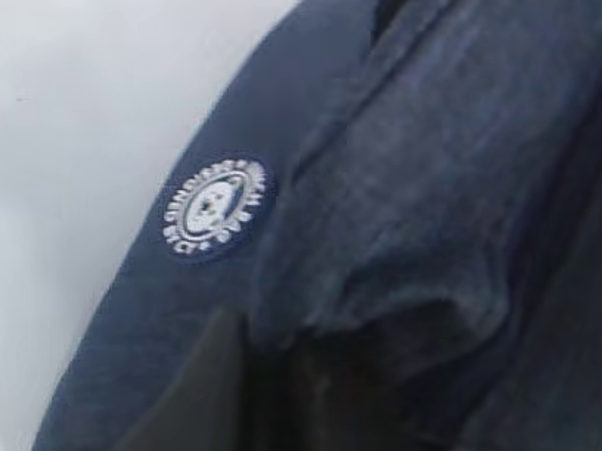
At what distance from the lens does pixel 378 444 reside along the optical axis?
3.19 inches

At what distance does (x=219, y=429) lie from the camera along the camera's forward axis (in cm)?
8.3

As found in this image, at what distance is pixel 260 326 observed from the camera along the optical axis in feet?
0.351

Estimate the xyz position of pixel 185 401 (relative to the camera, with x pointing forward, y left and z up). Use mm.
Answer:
(91, 14, -22)

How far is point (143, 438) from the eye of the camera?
0.266 feet

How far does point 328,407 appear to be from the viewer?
8.7cm

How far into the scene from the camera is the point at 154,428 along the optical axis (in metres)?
0.083

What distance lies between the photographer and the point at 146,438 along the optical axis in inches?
3.19

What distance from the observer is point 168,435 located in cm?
8.2

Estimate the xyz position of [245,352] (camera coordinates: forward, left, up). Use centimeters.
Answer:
(10.2, 0.8, -1.8)
